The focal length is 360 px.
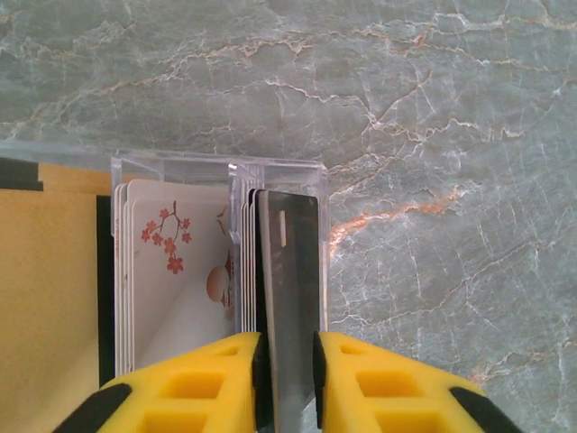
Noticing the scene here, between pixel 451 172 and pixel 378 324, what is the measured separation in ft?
0.294

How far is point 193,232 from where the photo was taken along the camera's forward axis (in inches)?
4.49

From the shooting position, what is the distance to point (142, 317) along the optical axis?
99mm

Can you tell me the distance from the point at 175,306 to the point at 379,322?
0.364 ft

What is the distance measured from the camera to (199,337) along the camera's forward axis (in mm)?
115

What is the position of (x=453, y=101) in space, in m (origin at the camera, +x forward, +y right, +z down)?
(0.191, 0.092, -0.063)

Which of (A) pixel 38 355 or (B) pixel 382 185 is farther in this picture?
(B) pixel 382 185

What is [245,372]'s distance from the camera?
0.223 ft

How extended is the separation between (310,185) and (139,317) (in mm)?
98

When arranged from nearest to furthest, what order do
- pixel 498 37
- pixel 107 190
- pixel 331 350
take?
pixel 331 350 < pixel 107 190 < pixel 498 37

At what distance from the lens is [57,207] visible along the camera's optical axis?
92 millimetres

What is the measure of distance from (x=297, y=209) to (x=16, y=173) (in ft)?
0.275

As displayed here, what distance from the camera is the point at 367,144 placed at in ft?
0.585

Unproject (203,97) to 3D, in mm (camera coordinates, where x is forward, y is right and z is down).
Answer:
(159, -36, -54)

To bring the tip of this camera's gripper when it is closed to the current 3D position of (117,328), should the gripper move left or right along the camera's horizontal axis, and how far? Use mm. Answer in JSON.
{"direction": "left", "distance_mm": 46}

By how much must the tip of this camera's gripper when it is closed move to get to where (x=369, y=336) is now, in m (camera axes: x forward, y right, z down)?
(0.084, 0.041, 0.025)

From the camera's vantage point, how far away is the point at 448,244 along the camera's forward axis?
7.45 inches

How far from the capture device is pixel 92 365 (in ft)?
0.322

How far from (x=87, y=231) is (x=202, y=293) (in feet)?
0.131

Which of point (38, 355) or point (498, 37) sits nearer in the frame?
point (38, 355)

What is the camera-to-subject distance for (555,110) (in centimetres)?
20.9

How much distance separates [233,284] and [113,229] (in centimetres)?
4.9

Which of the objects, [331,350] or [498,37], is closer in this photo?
[331,350]

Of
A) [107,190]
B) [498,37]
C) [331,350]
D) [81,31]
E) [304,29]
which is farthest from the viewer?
[498,37]

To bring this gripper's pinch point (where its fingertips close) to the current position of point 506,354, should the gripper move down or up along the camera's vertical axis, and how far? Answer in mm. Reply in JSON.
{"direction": "down", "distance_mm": 42}

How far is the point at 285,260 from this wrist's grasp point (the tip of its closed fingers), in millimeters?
30

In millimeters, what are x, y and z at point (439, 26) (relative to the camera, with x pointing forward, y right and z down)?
(190, 84, -103)
